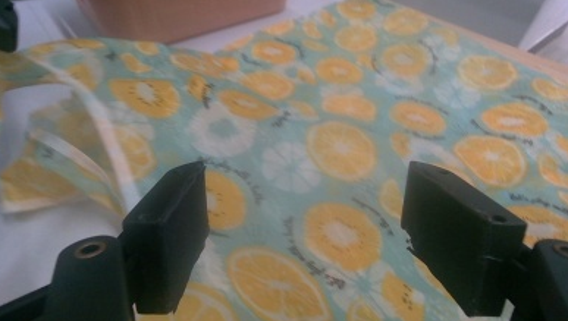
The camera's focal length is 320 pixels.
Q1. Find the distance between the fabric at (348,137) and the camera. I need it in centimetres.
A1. ~24.9 cm.

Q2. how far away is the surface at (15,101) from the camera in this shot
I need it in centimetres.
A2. ~29.1 cm.

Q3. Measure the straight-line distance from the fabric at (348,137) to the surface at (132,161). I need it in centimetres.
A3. ~15.4 cm.

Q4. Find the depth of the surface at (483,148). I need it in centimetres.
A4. ~25.3 cm.

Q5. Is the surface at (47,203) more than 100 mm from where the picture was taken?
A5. Yes.

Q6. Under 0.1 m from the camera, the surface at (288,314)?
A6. No.

